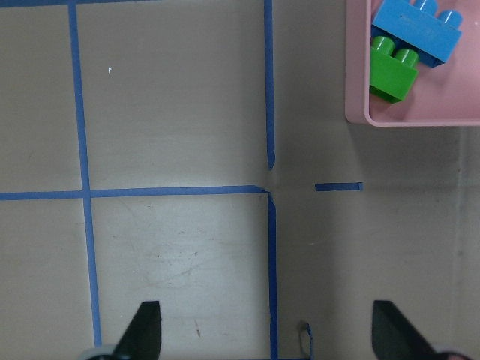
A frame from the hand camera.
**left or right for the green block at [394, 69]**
I'm going with right.

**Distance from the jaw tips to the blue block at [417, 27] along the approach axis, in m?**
0.254m or so.

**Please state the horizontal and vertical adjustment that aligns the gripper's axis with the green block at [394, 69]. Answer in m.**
The gripper should go 0.158m right and 0.157m up.

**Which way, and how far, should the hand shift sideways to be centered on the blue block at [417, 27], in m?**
Looks like 0.182m right.

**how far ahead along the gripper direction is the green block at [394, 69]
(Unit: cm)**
Close to 25.4cm.

